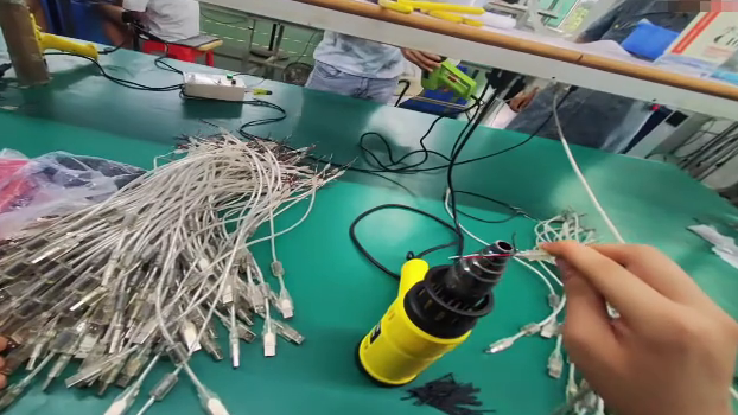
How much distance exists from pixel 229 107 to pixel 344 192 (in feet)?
1.596

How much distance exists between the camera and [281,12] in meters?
0.382

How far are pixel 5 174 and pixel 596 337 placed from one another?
69.2cm

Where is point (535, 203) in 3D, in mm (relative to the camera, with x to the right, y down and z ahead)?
(630, -34, 1498)

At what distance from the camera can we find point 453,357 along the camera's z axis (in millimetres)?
543

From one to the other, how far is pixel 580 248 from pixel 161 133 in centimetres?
88.4

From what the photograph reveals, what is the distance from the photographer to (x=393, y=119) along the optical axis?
4.648 feet

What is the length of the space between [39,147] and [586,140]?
5.636 ft

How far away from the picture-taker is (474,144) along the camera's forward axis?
134.9 cm

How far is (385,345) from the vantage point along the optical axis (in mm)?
424

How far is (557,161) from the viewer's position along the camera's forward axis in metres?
1.475

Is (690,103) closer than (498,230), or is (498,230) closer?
(690,103)

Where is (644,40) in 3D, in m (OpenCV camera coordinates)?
(0.463, -0.376, 0.617)

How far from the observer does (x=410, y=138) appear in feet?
4.520

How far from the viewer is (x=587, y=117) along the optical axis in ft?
4.715

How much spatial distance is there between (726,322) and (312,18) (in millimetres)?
466

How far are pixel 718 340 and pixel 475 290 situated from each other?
15.0cm

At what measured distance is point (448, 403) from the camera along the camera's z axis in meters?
0.486

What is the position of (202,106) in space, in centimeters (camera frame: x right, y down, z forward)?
(-45.2, -36.3, 93.0)
